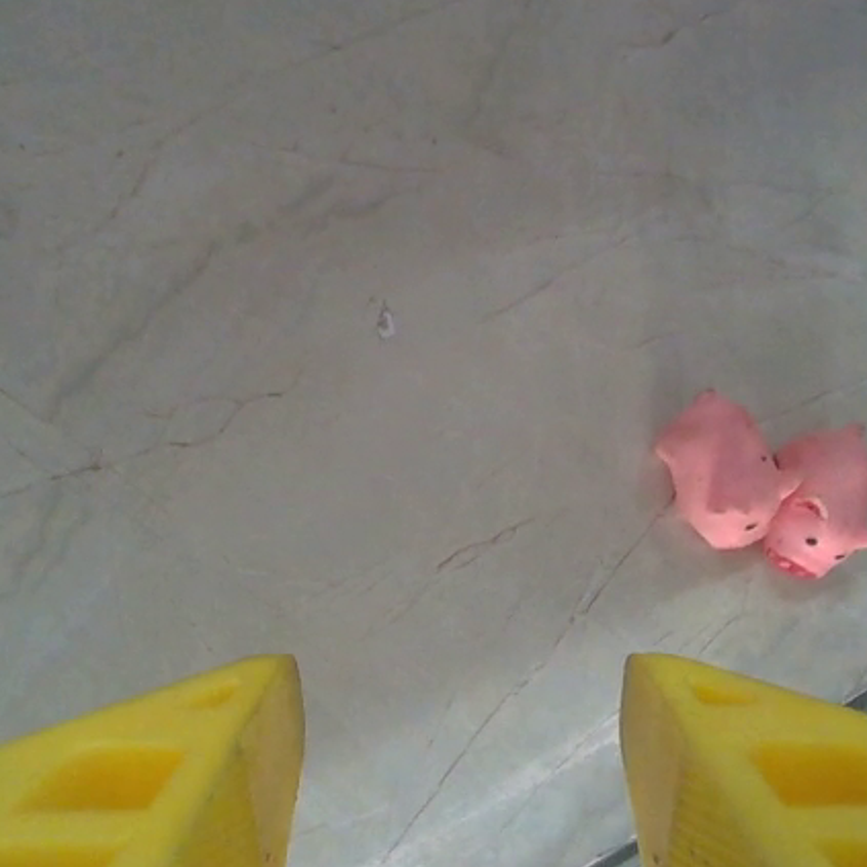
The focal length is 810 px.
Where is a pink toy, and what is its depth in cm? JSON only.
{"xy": [728, 484], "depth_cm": 23.4}
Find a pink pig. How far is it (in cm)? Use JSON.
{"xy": [820, 529], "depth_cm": 24.2}
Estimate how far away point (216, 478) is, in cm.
21.5
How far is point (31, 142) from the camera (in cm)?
22.0
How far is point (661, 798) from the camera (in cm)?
7.8
